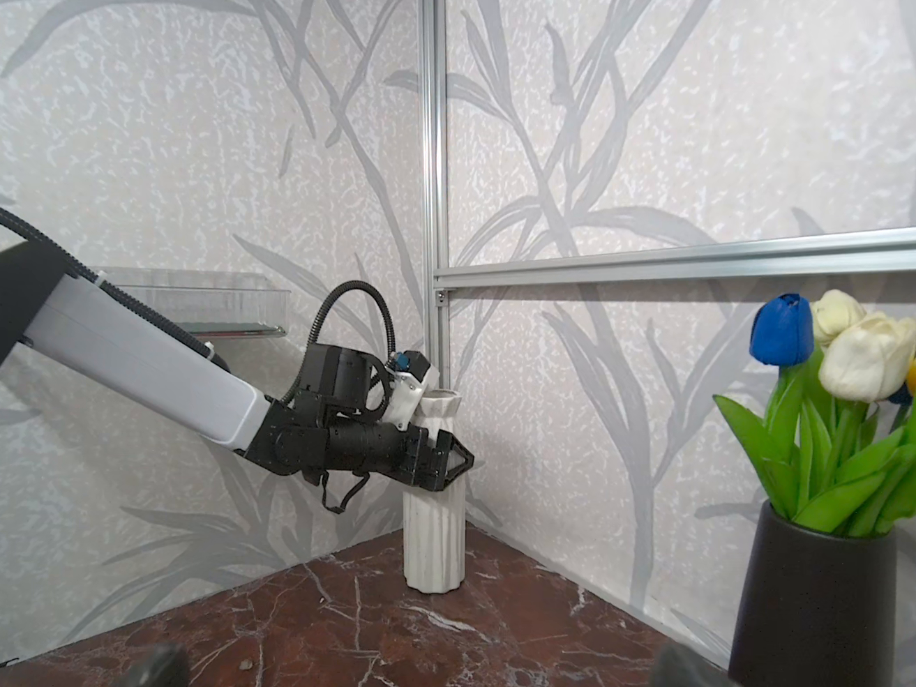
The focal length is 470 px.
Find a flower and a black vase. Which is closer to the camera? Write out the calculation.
Flower: pixel (861, 372), depth ≈ 26.5 cm
Black vase: pixel (811, 657), depth ≈ 31.0 cm
Comparison: 26.5 < 31.0
Closer: flower
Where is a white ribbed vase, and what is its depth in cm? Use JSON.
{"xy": [434, 511], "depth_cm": 58.9}
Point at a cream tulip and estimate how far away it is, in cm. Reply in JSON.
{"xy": [838, 311], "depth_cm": 35.1}
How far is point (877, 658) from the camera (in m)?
0.301
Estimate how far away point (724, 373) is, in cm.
49.3
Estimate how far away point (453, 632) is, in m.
0.543
